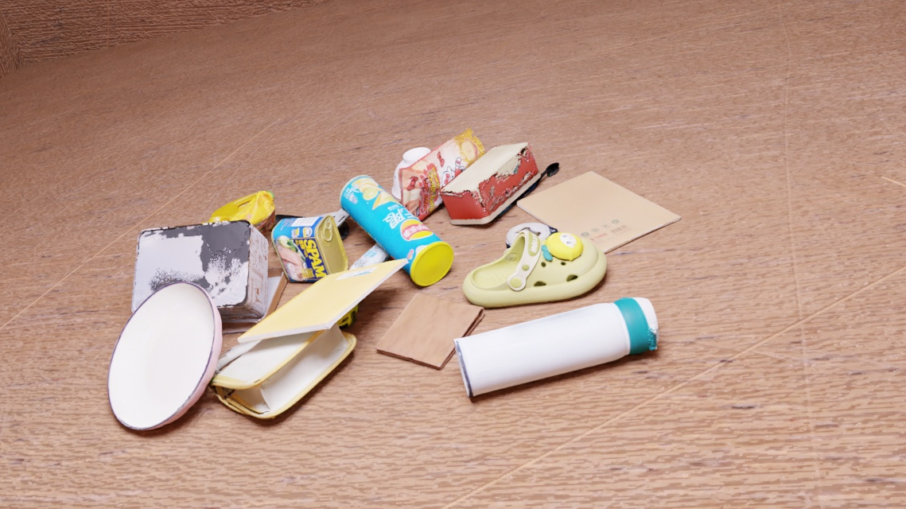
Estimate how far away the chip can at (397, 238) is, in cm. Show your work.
Opposite edges: (349, 181), (444, 276)
Real size parallel to the image plane ≈ 19.9 cm
Size in the image = sqrt((444 - 349)^2 + (276 - 181)^2) = 134 px
Focal length ≈ 730 px
Depth = focal length * real size / size in the image = 730 * 19.9 / 134 = 108.4 cm
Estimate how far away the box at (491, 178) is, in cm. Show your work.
Opposite edges: (449, 217), (531, 149)
Real size parallel to the image plane ≈ 17.0 cm
Size in the image = sqrt((531 - 449)^2 + (217 - 149)^2) = 107 px
Depth = focal length * real size / size in the image = 730 * 17.0 / 107 = 116.0 cm
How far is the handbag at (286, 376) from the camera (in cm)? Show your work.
Opposite edges: (231, 409), (349, 333)
Real size parallel to the image plane ≈ 17.9 cm
Size in the image = sqrt((349 - 231)^2 + (409 - 333)^2) = 140 px
Depth = focal length * real size / size in the image = 730 * 17.9 / 140 = 93.3 cm
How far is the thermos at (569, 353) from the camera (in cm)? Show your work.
Opposite edges: (460, 369), (657, 319)
Real size parallel to the image plane ≈ 22.6 cm
Size in the image = sqrt((657 - 460)^2 + (369 - 319)^2) = 203 px
Depth = focal length * real size / size in the image = 730 * 22.6 / 203 = 81.3 cm
